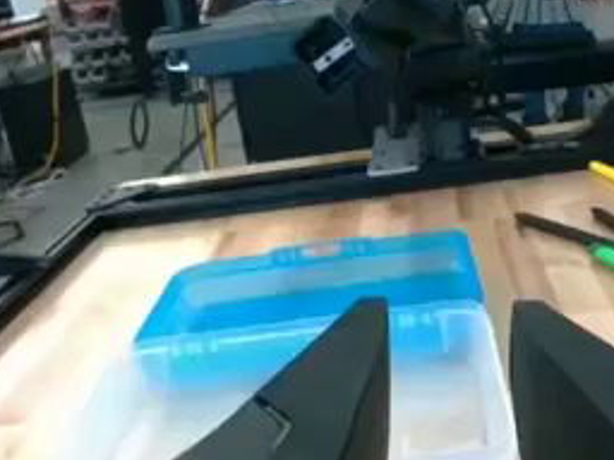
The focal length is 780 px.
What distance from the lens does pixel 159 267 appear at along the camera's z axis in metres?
0.652

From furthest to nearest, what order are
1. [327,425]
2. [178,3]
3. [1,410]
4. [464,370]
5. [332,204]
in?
[178,3] > [332,204] > [1,410] > [464,370] > [327,425]

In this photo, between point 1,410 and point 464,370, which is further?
point 1,410

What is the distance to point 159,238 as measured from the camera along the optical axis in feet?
2.351

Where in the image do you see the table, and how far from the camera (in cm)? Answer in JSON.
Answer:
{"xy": [612, 214], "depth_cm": 55.8}

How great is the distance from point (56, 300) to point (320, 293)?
24.0 cm

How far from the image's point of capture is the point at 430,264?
1.681ft

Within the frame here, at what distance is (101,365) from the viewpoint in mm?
511

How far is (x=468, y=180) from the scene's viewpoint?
26.97 inches

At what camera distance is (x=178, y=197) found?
0.802 meters

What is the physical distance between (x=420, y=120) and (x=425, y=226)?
0.147 m

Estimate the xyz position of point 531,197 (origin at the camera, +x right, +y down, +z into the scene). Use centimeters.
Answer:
(18.5, -2.7, 62.6)

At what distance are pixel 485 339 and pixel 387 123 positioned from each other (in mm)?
357

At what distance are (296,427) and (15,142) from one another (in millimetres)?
4116

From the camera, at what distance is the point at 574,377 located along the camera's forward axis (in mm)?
78

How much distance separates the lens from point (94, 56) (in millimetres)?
4393

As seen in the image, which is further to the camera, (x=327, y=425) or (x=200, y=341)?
(x=200, y=341)

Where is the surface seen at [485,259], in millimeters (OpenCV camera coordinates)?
(124, 21, 532)
